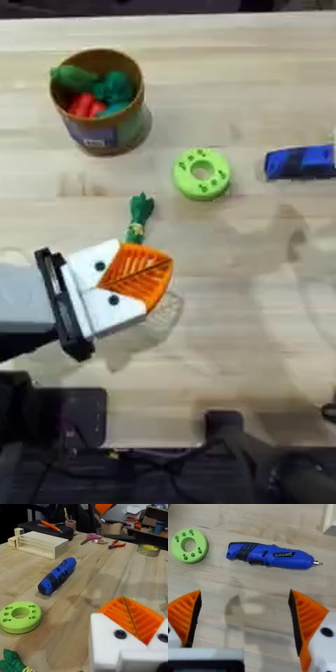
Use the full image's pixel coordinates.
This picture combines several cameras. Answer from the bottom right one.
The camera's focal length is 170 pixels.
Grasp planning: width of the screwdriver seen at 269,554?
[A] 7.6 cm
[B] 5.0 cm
B
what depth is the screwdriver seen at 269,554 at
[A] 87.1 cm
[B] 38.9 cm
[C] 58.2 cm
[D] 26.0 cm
B
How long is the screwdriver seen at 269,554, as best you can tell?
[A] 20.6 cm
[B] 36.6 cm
A
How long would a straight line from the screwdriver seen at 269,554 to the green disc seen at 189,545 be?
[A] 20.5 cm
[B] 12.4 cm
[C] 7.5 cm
A
